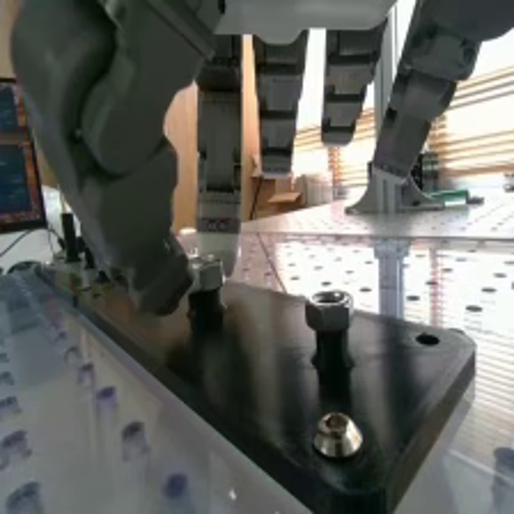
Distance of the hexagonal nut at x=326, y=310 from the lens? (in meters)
0.084 m

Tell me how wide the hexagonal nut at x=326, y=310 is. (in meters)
0.012 m

